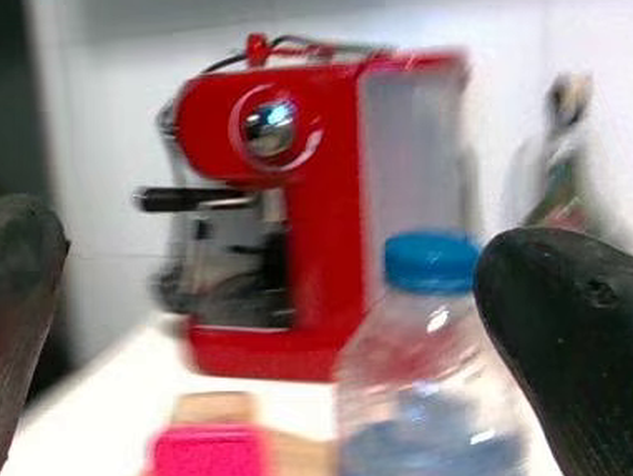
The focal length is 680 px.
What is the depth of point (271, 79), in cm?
53.6
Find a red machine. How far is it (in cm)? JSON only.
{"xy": [328, 153], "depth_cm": 53.4}
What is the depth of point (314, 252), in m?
0.56
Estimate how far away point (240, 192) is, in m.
0.65
